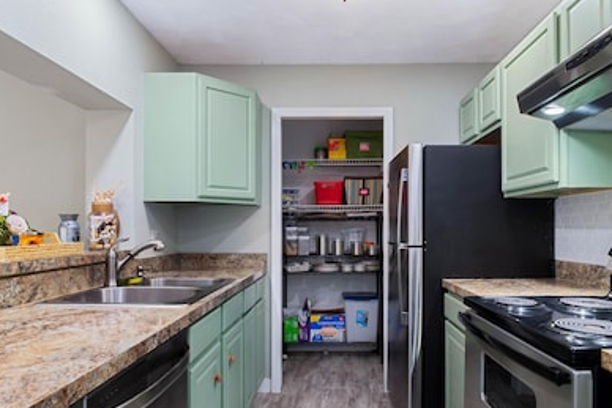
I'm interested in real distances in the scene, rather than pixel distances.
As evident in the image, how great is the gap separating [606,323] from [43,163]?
3621 millimetres

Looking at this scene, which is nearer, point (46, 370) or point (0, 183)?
point (46, 370)

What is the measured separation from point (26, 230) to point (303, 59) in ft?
7.05

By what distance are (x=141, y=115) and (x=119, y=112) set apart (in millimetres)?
138

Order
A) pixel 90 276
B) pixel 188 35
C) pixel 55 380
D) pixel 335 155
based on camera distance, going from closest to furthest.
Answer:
pixel 55 380
pixel 90 276
pixel 188 35
pixel 335 155

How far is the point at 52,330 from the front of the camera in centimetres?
120

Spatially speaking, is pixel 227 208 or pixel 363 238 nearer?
pixel 227 208

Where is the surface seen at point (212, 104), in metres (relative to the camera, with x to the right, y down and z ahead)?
(-0.59, -0.62, 2.84)

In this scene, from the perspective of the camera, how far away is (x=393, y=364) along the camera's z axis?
2586 millimetres

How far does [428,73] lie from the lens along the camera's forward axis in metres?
3.24

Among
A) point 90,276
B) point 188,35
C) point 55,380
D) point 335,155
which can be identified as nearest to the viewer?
point 55,380

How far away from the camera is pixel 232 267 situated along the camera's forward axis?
3.21 meters

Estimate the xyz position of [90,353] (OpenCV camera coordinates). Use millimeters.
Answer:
(-481, 342, 954)

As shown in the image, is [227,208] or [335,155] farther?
[335,155]

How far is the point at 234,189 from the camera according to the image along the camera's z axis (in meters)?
2.92

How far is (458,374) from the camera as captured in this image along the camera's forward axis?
195cm

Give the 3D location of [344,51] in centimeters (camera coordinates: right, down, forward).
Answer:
(28, -104, 306)

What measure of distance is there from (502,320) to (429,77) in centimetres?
234

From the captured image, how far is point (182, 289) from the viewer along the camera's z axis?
83.1 inches

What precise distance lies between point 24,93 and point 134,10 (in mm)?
1429

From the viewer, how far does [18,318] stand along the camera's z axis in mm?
1355

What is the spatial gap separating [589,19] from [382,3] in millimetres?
1112

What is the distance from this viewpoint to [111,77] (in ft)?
7.83
